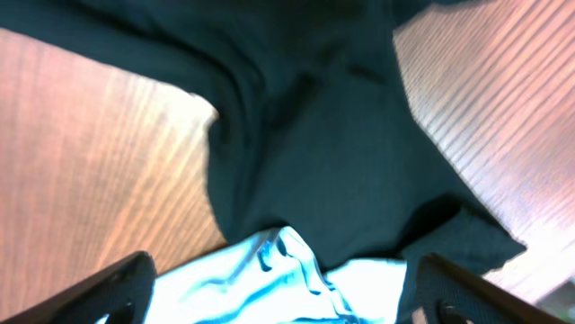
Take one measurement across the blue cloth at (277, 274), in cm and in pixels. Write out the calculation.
Real span ~ 22.3 cm
Opposite edges: (162, 275), (404, 274)
Apparent span = sqrt((404 - 162)**2 + (275 - 274)**2) = 242 px
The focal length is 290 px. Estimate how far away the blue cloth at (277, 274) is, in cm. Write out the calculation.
Distance from the camera = focal length * real span / apparent span = 290 * 22.3 / 242 = 26.7 cm
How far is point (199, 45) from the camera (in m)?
0.173
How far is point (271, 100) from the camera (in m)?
0.191
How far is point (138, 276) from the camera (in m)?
0.085
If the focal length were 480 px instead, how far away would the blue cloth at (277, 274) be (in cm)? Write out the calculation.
Distance from the camera = focal length * real span / apparent span = 480 * 22.3 / 242 = 44.2 cm
